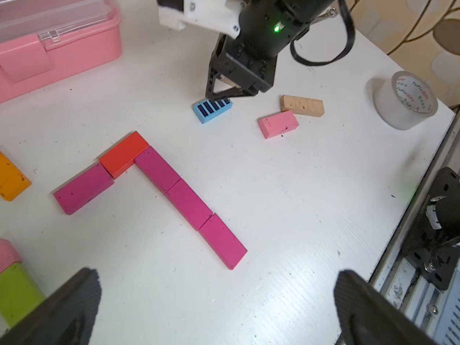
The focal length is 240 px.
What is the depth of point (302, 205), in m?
0.351
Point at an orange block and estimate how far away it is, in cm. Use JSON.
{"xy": [118, 159], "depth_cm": 31.2}
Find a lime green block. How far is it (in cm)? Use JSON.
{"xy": [14, 292], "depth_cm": 23.8}
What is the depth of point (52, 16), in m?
0.286
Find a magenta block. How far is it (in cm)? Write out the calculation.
Position in the image: (94, 181)
Endpoints: (76, 177), (91, 199)
Size in pixels = sqrt((91 - 76)^2 + (199 - 177)^2) = 27 px
Physical size: about 3.2 cm
Distance = focal length * physical size / size in pixels = 240 * 3.2 / 27 = 28.4 cm
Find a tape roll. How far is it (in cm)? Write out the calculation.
Position in the image: (406, 102)
Endpoints: (385, 121), (425, 83)
Size in pixels = sqrt((425 - 385)^2 + (121 - 83)^2) = 55 px
Physical size: about 10.6 cm
Distance = focal length * physical size / size in pixels = 240 * 10.6 / 55 = 46.3 cm
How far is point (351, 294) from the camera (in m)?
0.084
